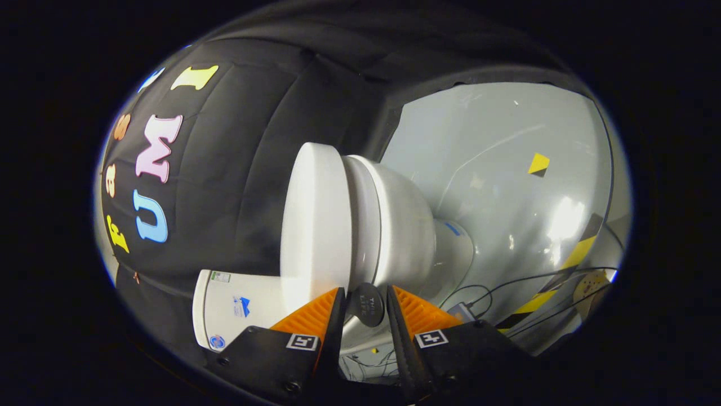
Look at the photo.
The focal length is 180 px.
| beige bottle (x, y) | No beige bottle visible. |
